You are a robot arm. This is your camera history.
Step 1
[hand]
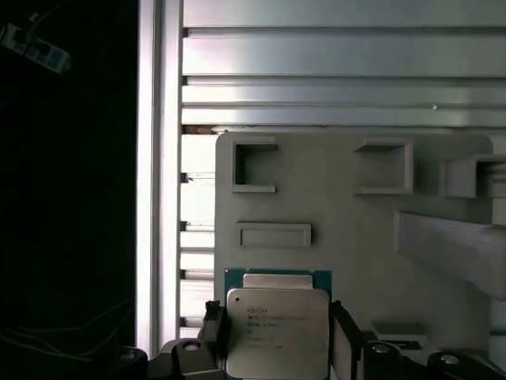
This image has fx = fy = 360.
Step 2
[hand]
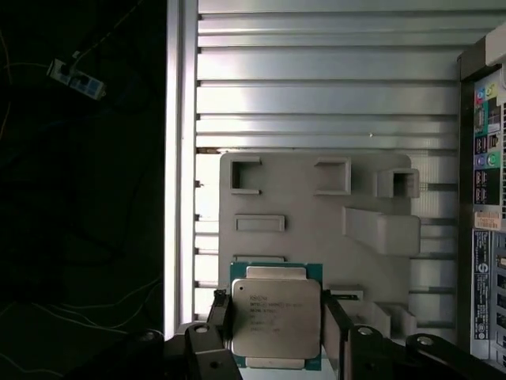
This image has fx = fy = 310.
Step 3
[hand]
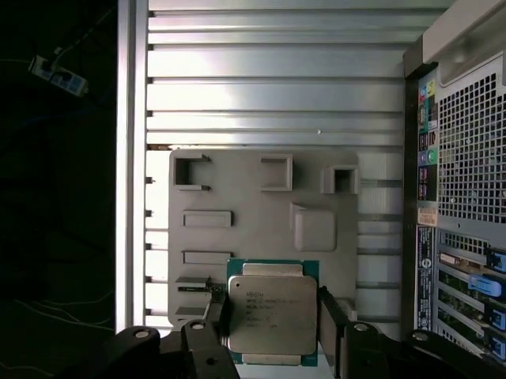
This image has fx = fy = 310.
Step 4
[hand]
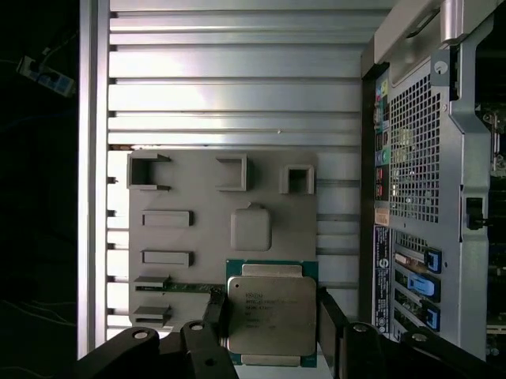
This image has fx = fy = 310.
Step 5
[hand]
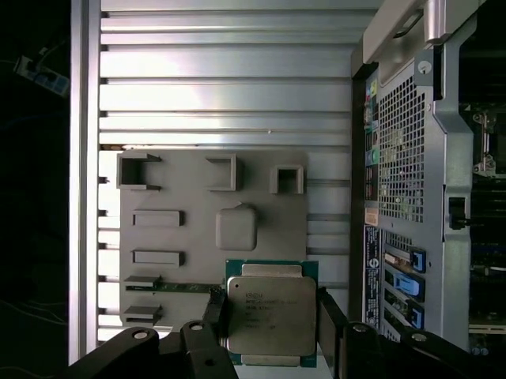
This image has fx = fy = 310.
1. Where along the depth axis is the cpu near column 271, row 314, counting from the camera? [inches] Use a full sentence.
Seen from the camera, the cpu near column 271, row 314 lies at a depth of 5.9 inches.
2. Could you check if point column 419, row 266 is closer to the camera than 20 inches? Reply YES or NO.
YES
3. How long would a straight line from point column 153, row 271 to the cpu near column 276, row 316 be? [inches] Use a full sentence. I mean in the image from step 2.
Measured in 3D, the distance from point column 153, row 271 to the cpu near column 276, row 316 is 45.7 inches.
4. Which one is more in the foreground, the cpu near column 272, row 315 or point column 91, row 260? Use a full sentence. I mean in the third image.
Of the cpu near column 272, row 315 and point column 91, row 260, nearest the camera position is the cpu near column 272, row 315.
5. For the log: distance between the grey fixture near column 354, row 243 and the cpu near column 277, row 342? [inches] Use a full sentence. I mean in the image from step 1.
The 3D distance between the grey fixture near column 354, row 243 and the cpu near column 277, row 342 comes to 6.1 inches.
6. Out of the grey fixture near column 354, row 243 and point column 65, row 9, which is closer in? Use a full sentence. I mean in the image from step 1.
Of the grey fixture near column 354, row 243 and point column 65, row 9, the camera is closer to the grey fixture near column 354, row 243.
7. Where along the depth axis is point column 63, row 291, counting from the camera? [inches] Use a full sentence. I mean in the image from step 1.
From the lens, point column 63, row 291 is about 45.0 inches away.
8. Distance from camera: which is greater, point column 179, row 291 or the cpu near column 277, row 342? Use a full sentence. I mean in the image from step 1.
Of point column 179, row 291 and the cpu near column 277, row 342, the camera is farther from point column 179, row 291.
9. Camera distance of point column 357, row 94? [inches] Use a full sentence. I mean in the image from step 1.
Point column 357, row 94 appears at a camera distance of 11.5 inches.
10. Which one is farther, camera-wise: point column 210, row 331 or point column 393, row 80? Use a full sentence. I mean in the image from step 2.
Between point column 210, row 331 and point column 393, row 80, the greater distance from the camera belongs to point column 393, row 80.
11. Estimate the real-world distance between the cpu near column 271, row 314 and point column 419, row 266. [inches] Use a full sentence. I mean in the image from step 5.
The segment joining the cpu near column 271, row 314 and point column 419, row 266 has a length of 4.9 inches.
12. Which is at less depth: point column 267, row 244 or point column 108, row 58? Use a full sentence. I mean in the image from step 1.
Of point column 267, row 244 and point column 108, row 58, the shallower in depth is point column 267, row 244.
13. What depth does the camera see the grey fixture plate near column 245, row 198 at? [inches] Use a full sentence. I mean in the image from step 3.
The grey fixture plate near column 245, row 198 appears at a camera distance of 14.2 inches.
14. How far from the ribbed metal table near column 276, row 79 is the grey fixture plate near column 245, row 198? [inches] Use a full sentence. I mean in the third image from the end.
The grey fixture plate near column 245, row 198 and the ribbed metal table near column 276, row 79 are 5.7 inches apart.
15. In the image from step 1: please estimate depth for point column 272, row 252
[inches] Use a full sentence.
The camera sees point column 272, row 252 at a depth of 11.3 inches.
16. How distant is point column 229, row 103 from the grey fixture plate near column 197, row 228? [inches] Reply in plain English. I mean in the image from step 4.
Straight-line distance, the grey fixture plate near column 197, row 228 to point column 229, row 103: 6.0 inches.
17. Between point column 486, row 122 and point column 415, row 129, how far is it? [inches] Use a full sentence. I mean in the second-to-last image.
A string stretched from point column 415, row 129 to point column 486, row 122 would measure 5.8 inches.
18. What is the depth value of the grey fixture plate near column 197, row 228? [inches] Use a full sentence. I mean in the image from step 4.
The distance from the camera to the grey fixture plate near column 197, row 228 comes out to 14.3 inches.
